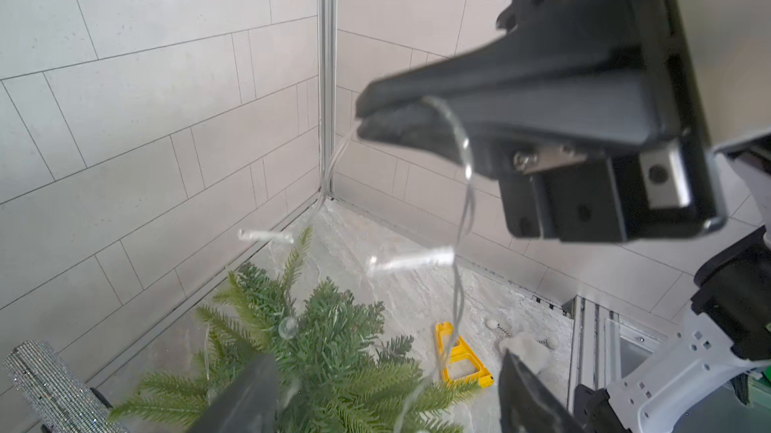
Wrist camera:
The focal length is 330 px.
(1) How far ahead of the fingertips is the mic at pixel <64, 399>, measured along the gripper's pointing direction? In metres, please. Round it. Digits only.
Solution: 0.13
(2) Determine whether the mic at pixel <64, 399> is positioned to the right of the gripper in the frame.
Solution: no
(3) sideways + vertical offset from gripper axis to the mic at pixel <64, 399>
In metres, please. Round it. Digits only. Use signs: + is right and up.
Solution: (-0.32, -0.24)
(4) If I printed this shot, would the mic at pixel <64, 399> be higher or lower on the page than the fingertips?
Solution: lower
